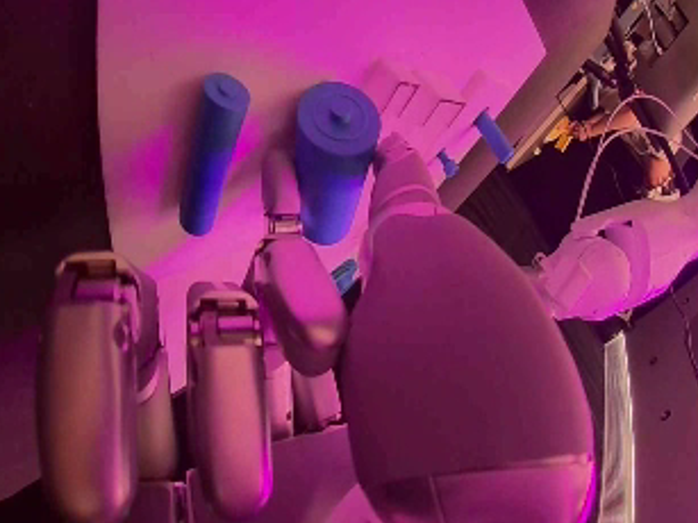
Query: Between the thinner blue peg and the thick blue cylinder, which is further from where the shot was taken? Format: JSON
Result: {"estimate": "thick blue cylinder"}
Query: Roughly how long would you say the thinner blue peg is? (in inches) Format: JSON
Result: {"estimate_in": 2.0}
